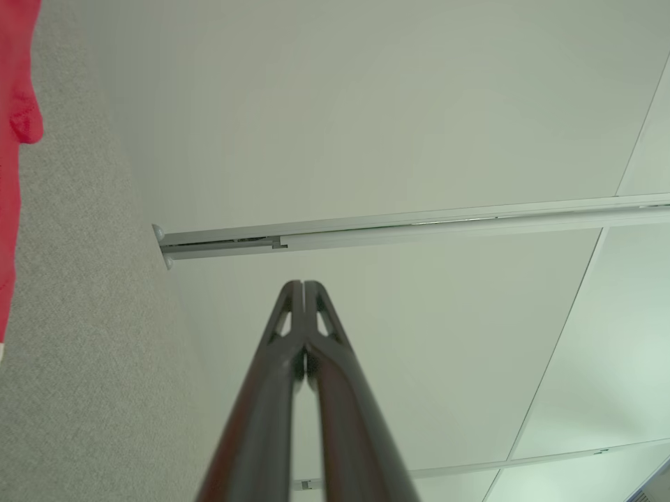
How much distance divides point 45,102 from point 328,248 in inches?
23.67

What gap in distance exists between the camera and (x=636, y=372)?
1163 mm

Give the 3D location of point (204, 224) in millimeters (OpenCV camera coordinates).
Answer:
(-276, -56, 710)

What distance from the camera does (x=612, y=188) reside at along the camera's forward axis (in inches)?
31.53

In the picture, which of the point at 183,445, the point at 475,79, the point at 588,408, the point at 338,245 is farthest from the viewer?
the point at 588,408

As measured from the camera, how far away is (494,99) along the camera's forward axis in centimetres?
66.8

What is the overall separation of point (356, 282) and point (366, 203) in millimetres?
199

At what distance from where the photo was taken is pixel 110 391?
23.6 cm

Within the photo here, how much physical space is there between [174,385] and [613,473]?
2.098 meters

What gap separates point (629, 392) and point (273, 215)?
139.4cm

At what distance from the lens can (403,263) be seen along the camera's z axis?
0.825 metres

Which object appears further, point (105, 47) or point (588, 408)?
point (588, 408)

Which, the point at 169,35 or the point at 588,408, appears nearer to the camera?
the point at 169,35

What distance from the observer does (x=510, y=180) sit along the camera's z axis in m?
0.758

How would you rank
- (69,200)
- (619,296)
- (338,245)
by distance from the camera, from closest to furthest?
(69,200) → (338,245) → (619,296)

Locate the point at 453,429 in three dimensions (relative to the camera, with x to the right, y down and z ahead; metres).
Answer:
(0.417, 0.627, 1.200)

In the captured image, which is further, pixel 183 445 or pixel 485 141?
pixel 485 141

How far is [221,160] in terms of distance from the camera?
0.651 m

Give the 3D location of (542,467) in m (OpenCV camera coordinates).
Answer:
(0.876, 0.914, 1.433)

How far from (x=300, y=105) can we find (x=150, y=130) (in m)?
0.275

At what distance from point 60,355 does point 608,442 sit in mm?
1905

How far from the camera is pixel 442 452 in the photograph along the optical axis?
4.182 ft

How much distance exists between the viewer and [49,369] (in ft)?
0.590
